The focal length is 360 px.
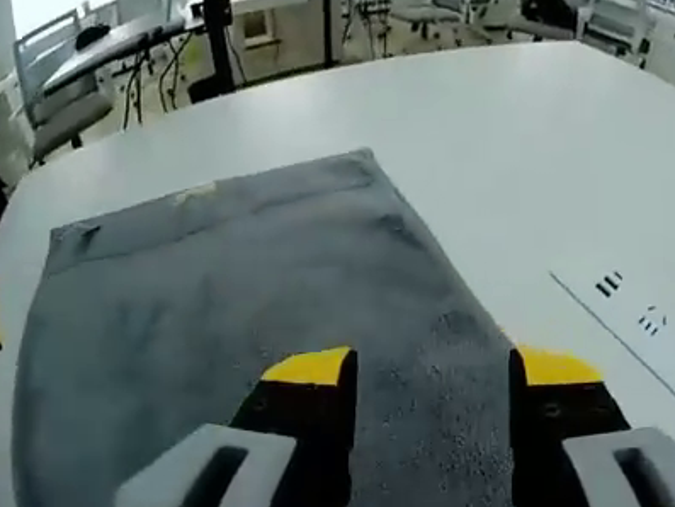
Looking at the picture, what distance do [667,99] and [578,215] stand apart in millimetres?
435

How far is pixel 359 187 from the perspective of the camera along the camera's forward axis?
0.966ft

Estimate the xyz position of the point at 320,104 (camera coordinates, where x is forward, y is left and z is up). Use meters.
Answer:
(0.419, 0.026, 0.180)

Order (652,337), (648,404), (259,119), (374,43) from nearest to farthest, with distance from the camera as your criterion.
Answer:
1. (648,404)
2. (652,337)
3. (259,119)
4. (374,43)

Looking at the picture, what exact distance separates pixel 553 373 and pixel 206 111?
0.492m

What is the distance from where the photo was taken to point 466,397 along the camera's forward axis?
0.167 metres

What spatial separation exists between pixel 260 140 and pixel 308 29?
269.2cm

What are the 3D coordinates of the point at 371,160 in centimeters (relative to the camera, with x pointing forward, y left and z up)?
(32.0, -3.0, 8.4)

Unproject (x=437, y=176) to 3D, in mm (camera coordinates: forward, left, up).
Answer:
(295, -85, 66)

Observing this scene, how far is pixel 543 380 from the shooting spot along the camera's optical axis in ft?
0.271

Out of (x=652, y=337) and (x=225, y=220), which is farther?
(x=225, y=220)

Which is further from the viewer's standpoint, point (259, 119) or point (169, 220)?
point (259, 119)

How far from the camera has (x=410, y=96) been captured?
1.351ft

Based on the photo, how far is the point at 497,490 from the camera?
13.1 centimetres

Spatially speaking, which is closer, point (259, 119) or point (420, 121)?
point (420, 121)

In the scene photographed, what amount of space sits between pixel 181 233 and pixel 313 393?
236 millimetres

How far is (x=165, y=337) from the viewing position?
8.47 inches

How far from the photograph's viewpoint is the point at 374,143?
0.340 m

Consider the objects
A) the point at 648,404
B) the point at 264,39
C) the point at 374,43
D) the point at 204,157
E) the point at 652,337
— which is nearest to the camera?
the point at 648,404

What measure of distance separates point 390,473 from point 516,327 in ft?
0.359

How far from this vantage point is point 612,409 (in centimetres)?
6.3

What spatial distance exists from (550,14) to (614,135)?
82.28 inches

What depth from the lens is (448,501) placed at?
0.436 ft
